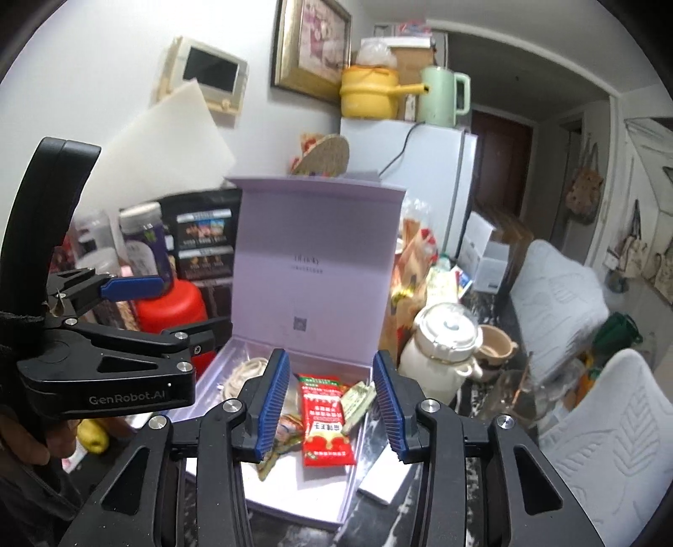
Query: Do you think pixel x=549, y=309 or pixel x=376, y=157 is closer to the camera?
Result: pixel x=549, y=309
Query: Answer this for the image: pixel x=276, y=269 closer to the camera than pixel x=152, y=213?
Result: no
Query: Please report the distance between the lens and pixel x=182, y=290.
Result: roughly 31.3cm
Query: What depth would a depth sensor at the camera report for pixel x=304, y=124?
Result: roughly 78.5cm
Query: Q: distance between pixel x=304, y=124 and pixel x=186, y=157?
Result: roughly 52.5cm
